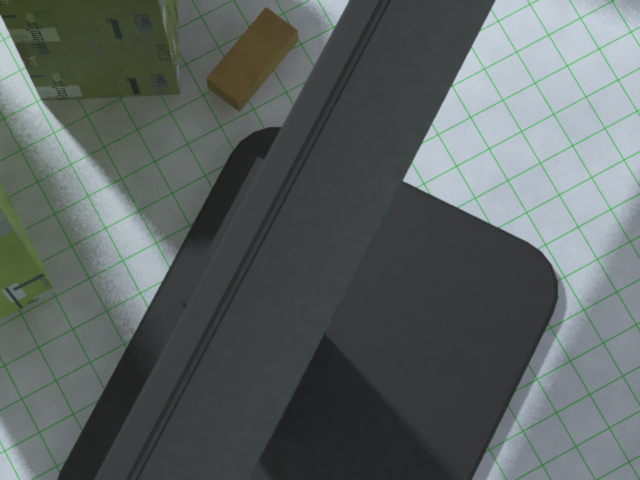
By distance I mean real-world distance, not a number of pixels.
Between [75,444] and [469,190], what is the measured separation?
221mm

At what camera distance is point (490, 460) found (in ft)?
3.044

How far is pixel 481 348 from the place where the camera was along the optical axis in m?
0.929

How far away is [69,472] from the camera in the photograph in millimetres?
917

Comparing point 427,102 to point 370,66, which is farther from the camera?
point 427,102

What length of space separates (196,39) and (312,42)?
56 mm

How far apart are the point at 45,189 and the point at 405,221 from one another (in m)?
0.173

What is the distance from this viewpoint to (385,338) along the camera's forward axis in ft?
3.053

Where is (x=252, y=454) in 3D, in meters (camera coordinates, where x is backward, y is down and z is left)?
(-0.756, 0.081, 0.025)

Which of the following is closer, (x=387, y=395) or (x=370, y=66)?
(x=370, y=66)

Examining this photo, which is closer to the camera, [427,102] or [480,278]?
[427,102]

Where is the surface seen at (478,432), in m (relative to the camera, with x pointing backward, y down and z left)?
(-0.921, 0.088, -0.073)

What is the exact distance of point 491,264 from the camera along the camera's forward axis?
93.8cm

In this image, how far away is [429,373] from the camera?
3.041 ft

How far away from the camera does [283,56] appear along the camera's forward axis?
96.8 centimetres

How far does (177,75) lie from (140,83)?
18 mm

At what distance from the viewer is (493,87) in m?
0.968

